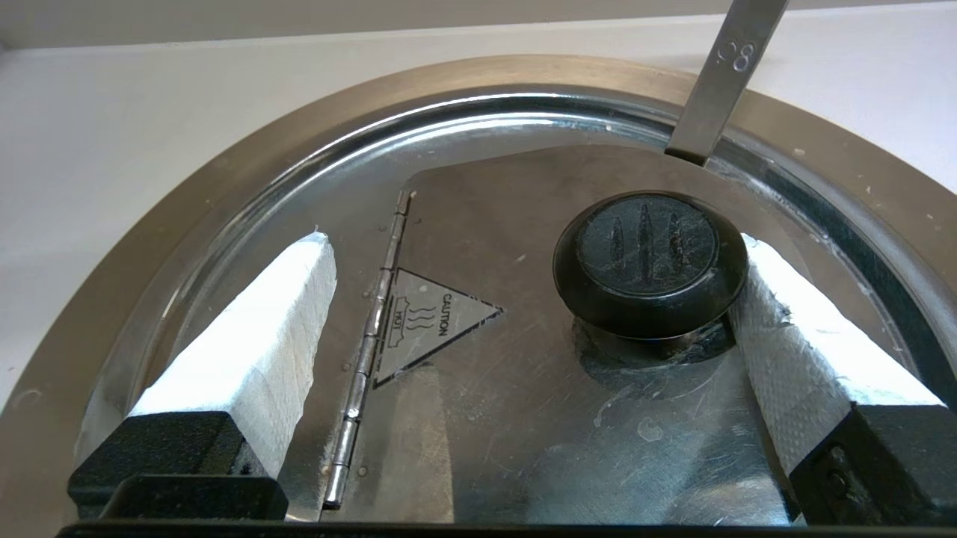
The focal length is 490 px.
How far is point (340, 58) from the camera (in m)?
0.242
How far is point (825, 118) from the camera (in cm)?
19.5
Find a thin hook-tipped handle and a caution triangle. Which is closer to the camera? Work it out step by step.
Thin hook-tipped handle: pixel (729, 82), depth ≈ 15.8 cm
Caution triangle: pixel (429, 321), depth ≈ 13.4 cm
Compare the depths: 13.4 < 15.8
Closer: caution triangle
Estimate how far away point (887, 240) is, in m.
0.142
